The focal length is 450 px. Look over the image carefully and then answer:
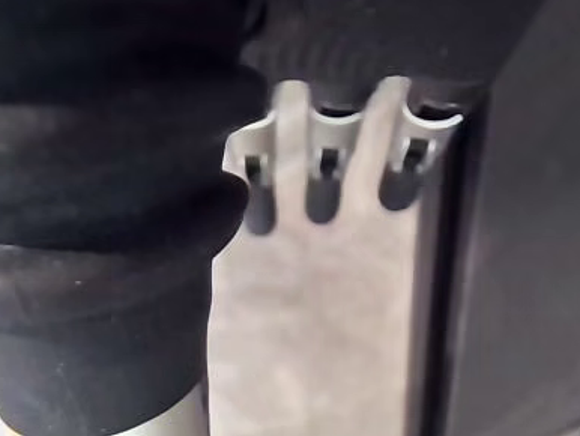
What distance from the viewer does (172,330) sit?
0.062 m

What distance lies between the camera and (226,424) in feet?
0.885

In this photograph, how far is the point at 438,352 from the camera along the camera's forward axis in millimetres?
316

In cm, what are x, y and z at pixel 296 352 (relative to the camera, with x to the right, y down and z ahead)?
(0.4, 8.3, 27.1)

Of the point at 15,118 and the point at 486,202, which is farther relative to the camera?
the point at 486,202

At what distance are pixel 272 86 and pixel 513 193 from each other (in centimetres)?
25.6

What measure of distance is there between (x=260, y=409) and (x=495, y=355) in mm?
188

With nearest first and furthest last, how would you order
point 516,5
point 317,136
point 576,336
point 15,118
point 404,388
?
1. point 15,118
2. point 516,5
3. point 317,136
4. point 404,388
5. point 576,336

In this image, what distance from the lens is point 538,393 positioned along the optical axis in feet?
1.237

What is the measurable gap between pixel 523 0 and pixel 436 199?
212 millimetres

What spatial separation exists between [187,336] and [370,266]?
216 millimetres

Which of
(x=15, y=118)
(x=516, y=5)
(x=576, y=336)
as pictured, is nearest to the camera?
(x=15, y=118)

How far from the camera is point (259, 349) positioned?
0.261 m

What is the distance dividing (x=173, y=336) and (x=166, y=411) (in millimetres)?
12

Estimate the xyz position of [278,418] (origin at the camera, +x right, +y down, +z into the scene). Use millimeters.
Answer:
(-7, 131, 283)

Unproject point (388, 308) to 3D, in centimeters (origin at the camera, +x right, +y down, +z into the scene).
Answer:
(6.3, 5.9, 28.6)

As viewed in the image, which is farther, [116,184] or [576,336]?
[576,336]

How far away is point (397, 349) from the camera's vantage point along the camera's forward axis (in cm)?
30.0

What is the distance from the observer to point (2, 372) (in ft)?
0.184

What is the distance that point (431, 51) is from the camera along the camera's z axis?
7.6 cm

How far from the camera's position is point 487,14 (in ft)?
0.228

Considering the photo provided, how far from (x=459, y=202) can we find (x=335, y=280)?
9.0cm
